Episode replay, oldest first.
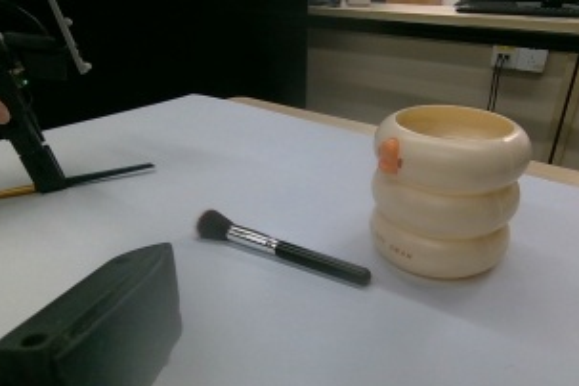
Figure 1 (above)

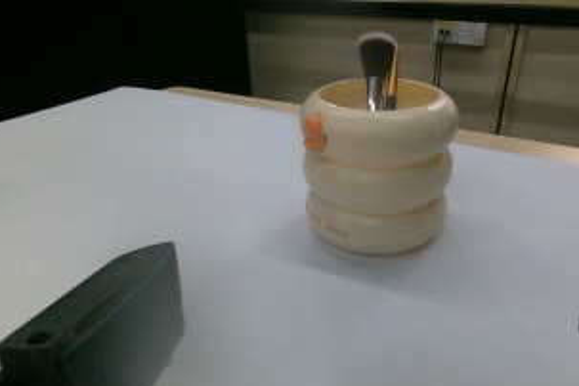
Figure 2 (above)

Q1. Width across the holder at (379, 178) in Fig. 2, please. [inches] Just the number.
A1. 3.7

